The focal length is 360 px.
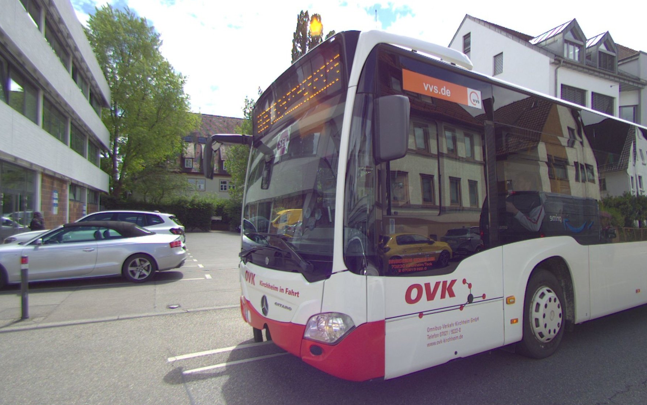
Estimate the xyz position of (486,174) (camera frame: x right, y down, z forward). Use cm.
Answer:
(169, -27, 371)

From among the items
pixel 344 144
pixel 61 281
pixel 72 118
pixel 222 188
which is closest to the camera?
pixel 344 144

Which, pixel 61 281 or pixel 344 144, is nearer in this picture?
pixel 344 144

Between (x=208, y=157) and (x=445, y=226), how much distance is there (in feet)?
195

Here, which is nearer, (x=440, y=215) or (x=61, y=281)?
(x=440, y=215)

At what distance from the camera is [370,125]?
344 centimetres

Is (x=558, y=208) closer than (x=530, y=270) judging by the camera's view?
No

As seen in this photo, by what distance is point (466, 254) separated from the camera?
313 centimetres

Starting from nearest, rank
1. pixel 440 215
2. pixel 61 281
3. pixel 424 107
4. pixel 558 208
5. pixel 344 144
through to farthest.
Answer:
pixel 424 107 < pixel 440 215 < pixel 344 144 < pixel 558 208 < pixel 61 281

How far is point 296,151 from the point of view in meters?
4.81

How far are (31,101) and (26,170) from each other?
124 inches

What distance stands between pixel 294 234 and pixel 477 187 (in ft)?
7.12

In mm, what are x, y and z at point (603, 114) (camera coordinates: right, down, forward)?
(3782, -1135, 4829)

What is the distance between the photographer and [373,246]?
2842 millimetres

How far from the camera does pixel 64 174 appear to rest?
18968mm

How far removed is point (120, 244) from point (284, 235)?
17.7 ft

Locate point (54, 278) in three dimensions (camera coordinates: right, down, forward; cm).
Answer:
(-567, 154, 761)

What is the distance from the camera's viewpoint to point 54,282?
8.10 metres

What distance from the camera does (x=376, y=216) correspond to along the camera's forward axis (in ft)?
9.86

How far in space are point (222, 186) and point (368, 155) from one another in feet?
193

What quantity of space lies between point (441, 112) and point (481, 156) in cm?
131

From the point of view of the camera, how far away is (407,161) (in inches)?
112

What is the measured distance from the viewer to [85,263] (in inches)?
308
